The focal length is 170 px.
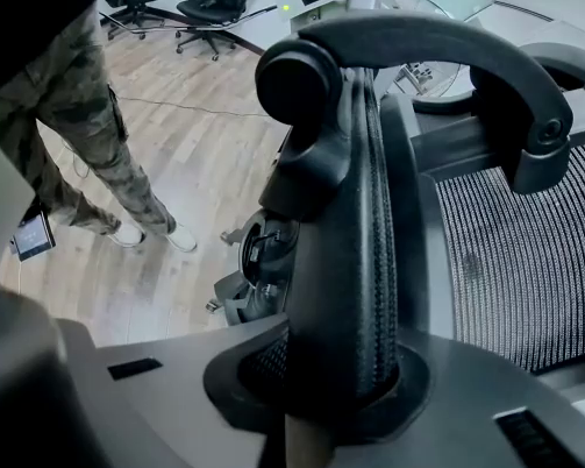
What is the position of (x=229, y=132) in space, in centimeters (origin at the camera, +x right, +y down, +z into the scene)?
(-47.4, -72.4, 114.3)

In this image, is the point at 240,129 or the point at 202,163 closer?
the point at 202,163

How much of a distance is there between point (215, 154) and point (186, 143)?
20.3 centimetres

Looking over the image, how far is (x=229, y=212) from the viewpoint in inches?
40.87

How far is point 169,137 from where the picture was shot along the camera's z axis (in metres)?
0.937

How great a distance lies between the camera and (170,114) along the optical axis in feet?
3.133

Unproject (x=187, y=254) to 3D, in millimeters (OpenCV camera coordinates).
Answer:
(-557, 112, 889)

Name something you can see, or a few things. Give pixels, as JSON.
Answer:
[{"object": "mesh", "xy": [551, 262]}]

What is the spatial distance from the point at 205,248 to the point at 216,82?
1387 mm

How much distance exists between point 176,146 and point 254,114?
26.61 inches

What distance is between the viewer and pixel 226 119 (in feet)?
3.760

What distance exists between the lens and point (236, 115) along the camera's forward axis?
3.916ft

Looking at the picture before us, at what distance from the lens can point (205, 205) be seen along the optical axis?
38.60 inches

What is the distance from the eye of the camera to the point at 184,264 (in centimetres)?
86.9

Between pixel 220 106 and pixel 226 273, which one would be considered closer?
pixel 226 273

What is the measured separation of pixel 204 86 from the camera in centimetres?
110.4

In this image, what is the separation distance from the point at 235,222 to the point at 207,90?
113.7 cm

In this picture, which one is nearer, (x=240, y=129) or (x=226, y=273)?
(x=226, y=273)
